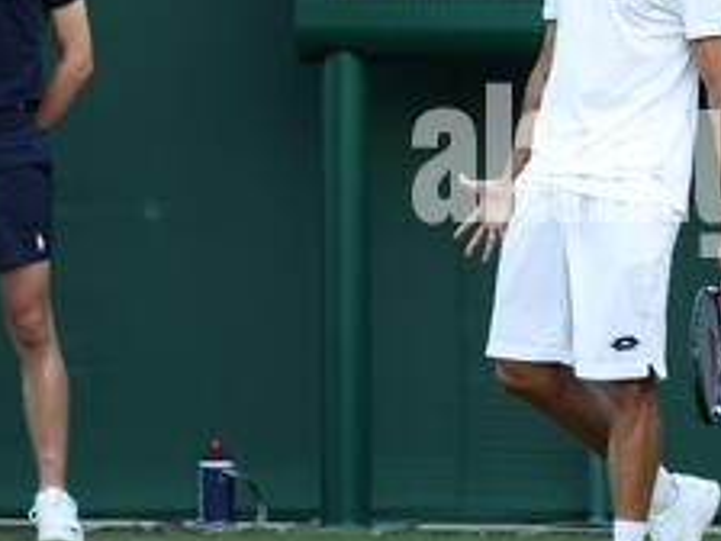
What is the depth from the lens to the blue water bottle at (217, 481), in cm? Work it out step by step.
Edge pixels: (218, 436), (217, 527)
Physical span across the view ≈ 25.4 cm
Span in the image = √((218 - 217)² + (527 - 436)²) = 91 px
Focal length ≈ 7080 px
Distance = focal length × physical span / span in the image = 7080 × 25.4 / 91 = 1976.2 cm
